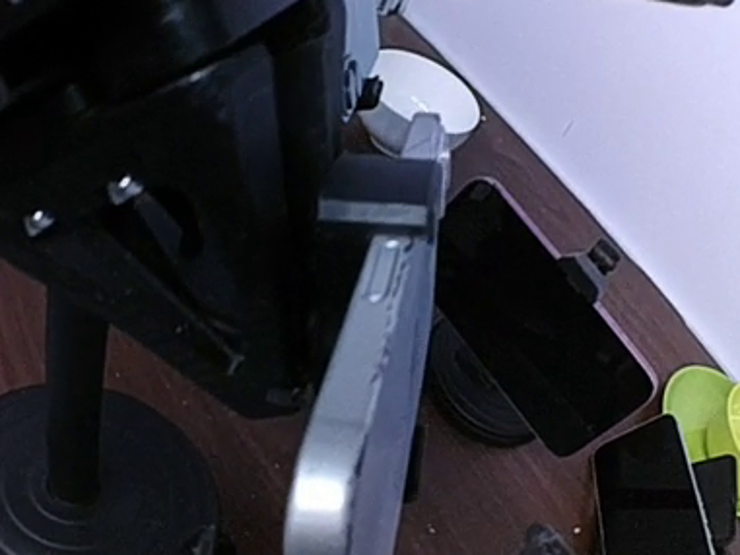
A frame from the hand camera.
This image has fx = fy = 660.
Next: the spot at (467, 394) or the spot at (136, 293), which is closer to the camera?
The spot at (136, 293).

Work out how far the spot at (599, 328) is from the spot at (377, 286). Answer in mm.
237 mm.

I'd like the distance from the camera to the spot at (587, 127). Answer in mm.
686 mm.

Is the spot at (377, 286) farther from the camera than the spot at (599, 328)?
No.

Who is nearer to the camera, the spot at (566, 195) or the spot at (78, 272)?
The spot at (78, 272).

